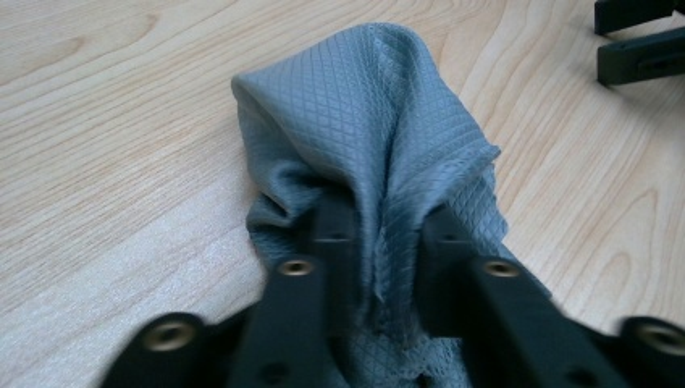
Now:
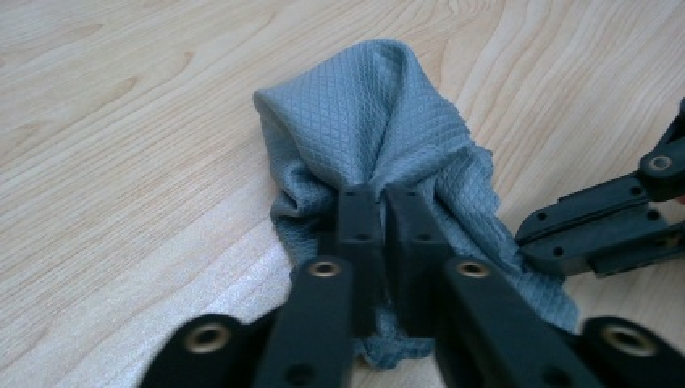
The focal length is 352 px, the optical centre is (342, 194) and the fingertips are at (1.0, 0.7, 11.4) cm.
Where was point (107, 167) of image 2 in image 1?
[37, 148]
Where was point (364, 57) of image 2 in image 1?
[364, 41]
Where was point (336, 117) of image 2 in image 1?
[337, 105]
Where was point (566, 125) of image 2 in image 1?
[565, 140]
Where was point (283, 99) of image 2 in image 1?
[269, 86]
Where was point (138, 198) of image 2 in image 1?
[75, 191]
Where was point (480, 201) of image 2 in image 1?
[486, 225]
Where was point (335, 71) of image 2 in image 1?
[331, 54]
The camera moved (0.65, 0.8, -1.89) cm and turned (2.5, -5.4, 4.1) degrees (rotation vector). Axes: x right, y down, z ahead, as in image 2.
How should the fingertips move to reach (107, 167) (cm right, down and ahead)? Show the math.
Same point in image 1: (37, 148)
Lens distortion: small
With the camera's turn undone = (37, 148) rotated by (-2.5, 5.4, -4.1) degrees = (90, 185)
Parallax in y = 185 - 167 = 18 px
Pixels from centre = 185 - 194 = -9 px
Depth = (focal length · move down - pixels from centre · move ahead) / parallax = (352 · 0.8 - (-9) · (-1.89)) / 18 = (281.6 - 17.01) / 18 = 264.59 / 18 = 14.7 cm
Right of the camera = (x - centre x) · depth / focal length = (107 - 342) · 14.7 / 352 = -9.8 cm
Down from the camera = (y - centre y) · depth / focal length = (167 - 194) · 14.7 / 352 = -1.1 cm
From the fingertips = (right, down, depth) - fingertips = (-9.8, -1.1, 14.7) - (1.0, 0.7, 11.4) = (-10.8, -1.8, 3.3) cm
Is that point where the fingertips would close? no
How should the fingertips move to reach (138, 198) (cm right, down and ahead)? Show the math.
Same point in image 1: (75, 191)
Lens distortion: small
With the camera's turn undone = (75, 191) rotated by (-2.5, 5.4, -4.1) degrees = (124, 223)
Parallax in y = 223 - 198 = 25 px
Pixels from centre = 223 - 194 = 29 px
Depth = (focal length · move down - pixels from centre · move ahead) / parallax = (352 · 0.8 - 29 · (-1.89)) / 25 = (281.6 - (-54.81)) / 25 = 336.41 / 25 = 13.5 cm
Right of the camera = (x - centre x) · depth / focal length = (138 - 342) · 13.5 / 352 = -7.8 cm
Down from the camera = (y - centre y) · depth / focal length = (198 - 194) · 13.5 / 352 = 0.2 cm
From the fingertips = (right, down, depth) - fingertips = (-7.8, 0.2, 13.5) - (1.0, 0.7, 11.4) = (-8.8, -0.5, 2.1) cm
Is that point where the fingertips would close? no
